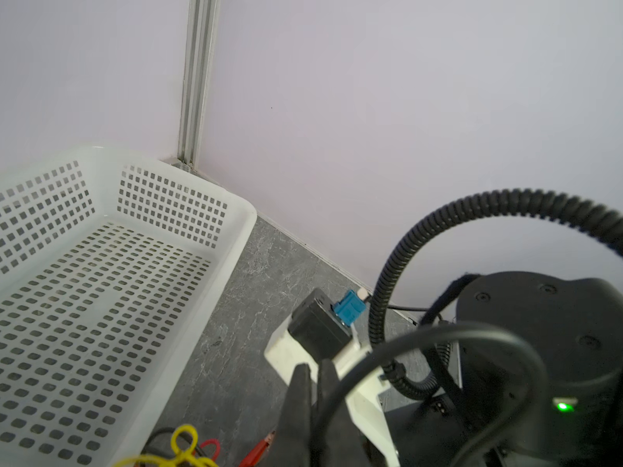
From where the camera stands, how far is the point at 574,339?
102 mm

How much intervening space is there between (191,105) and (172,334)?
47.3 centimetres

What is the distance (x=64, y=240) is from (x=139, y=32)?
1.125 ft

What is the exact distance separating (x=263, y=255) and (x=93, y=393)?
0.946 ft

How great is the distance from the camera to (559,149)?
15.23 inches

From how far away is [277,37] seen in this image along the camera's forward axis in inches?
18.82

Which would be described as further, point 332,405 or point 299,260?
point 299,260

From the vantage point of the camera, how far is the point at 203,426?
27.8 cm

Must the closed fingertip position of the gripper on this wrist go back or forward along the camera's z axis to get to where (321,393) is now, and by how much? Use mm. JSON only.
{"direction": "back", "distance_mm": 18}

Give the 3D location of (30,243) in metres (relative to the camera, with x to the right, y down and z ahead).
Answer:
(-0.341, 0.011, 0.314)

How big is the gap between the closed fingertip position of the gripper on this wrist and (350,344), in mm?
54

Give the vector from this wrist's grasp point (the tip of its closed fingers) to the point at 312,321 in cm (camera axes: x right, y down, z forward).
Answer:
(0.2, -0.5, 4.7)

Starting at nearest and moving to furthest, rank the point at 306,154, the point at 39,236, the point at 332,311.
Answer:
the point at 332,311
the point at 39,236
the point at 306,154

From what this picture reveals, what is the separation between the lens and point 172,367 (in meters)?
0.212

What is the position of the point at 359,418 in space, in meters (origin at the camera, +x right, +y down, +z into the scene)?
(0.027, 0.096, 0.147)

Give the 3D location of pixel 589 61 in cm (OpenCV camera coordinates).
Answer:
(36.2, -21.0, 34.0)

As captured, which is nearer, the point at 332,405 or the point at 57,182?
the point at 332,405

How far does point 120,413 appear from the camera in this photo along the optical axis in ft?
0.847

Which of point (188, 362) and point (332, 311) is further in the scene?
point (188, 362)

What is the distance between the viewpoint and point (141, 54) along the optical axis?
45.9 centimetres

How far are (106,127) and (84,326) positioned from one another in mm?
353

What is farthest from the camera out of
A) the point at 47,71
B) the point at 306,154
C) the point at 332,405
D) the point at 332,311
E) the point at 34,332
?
the point at 306,154

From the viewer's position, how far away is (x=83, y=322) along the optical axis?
0.297m

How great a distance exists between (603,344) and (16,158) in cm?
63.7

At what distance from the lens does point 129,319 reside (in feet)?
1.043

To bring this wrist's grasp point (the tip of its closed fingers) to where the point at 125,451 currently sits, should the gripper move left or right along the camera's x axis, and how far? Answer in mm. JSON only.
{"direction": "left", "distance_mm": 118}

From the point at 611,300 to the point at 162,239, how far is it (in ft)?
1.578
